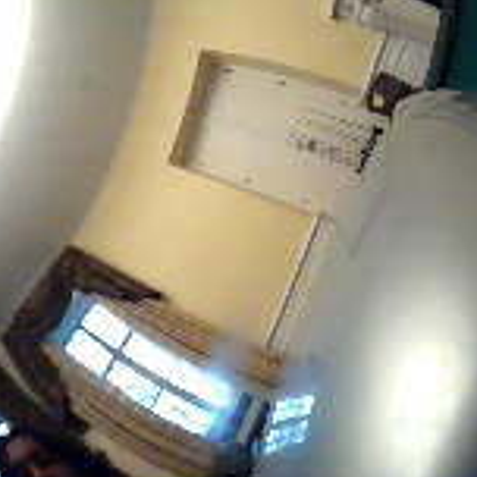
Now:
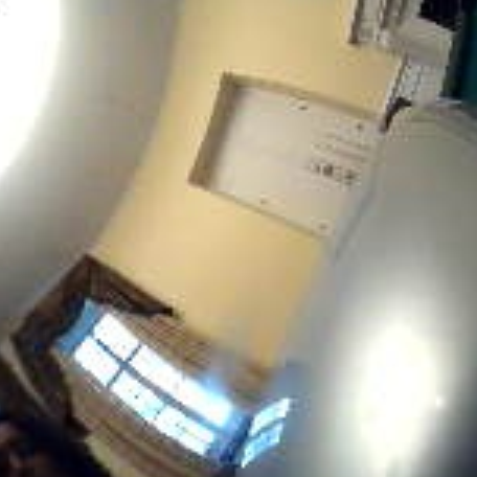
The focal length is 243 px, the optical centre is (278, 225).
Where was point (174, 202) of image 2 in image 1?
[155, 185]
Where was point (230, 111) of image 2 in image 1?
[208, 88]
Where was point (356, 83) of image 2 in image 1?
[336, 57]
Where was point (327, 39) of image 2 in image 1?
[307, 14]
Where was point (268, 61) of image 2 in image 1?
[246, 37]
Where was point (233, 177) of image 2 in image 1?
[214, 155]
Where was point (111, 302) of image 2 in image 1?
[99, 292]
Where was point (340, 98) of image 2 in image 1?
[321, 73]
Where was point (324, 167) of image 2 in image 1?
[306, 142]
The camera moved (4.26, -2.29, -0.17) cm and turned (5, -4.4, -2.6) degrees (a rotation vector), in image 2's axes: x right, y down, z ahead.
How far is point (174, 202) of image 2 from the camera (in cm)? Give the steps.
Match in image 1: (155, 185)
Lens distortion: too large to triangulate
Depth by eye: about 300.0 cm
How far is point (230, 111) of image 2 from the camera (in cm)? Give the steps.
Match in image 1: (208, 88)
Lens distortion: too large to triangulate
Depth by eye: about 311.8 cm
